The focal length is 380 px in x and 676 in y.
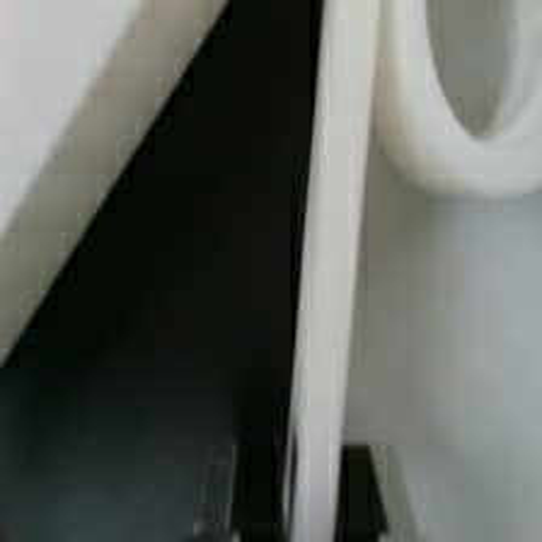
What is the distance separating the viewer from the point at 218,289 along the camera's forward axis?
10.5 centimetres

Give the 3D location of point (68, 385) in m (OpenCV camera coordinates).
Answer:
(-0.057, 0.019, 0.107)

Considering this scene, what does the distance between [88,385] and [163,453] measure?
0.02 m

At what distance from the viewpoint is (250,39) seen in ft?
0.34

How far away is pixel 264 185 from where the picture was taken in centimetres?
10.4

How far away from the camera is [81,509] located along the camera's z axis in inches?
4.27

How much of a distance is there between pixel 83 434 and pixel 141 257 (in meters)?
0.03

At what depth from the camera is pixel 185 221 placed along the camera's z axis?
0.10 metres

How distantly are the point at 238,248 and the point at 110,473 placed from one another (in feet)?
0.17

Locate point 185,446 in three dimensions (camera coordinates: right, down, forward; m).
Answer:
(-0.025, 0.028, 0.108)

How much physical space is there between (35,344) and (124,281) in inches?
1.07

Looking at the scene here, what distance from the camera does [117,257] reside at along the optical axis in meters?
0.11

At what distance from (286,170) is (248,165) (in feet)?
0.04

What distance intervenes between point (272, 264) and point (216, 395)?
26 mm

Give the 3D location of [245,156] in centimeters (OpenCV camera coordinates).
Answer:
(-0.8, -1.7, 10.4)

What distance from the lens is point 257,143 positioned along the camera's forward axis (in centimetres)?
10.4

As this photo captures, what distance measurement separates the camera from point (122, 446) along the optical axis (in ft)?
0.35

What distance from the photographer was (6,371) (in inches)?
4.21
